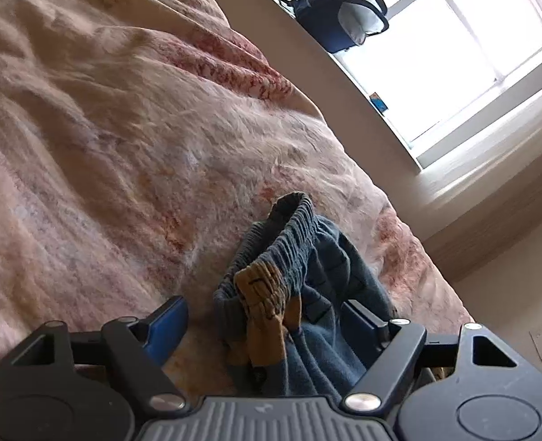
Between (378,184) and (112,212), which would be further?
(378,184)

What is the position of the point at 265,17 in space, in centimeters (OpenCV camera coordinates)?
(-2.2, -88.8, 127.1)

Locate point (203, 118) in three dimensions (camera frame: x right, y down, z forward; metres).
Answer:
(-0.040, -0.060, 0.189)

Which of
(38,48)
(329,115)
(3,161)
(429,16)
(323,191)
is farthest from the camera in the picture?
(429,16)

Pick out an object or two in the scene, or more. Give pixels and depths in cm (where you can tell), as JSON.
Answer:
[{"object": "bright window", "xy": [464, 25]}, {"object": "pink bedspread", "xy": [59, 138], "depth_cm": 12.2}, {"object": "dark backpack", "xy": [342, 11], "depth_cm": 126.8}]

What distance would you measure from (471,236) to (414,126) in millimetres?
942

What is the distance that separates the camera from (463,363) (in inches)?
2.67

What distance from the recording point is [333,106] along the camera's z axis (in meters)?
1.45

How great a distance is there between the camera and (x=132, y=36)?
6.76 inches

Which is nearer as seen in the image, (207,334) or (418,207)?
(207,334)

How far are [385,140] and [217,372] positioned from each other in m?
1.54

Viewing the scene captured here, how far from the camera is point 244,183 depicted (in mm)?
201

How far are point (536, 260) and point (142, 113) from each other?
1.78 m

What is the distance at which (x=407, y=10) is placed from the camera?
1709mm

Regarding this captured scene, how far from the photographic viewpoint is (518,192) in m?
1.30

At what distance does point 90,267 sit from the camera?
112mm

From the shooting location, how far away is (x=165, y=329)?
4.11 inches

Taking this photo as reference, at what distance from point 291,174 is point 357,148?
1381 millimetres
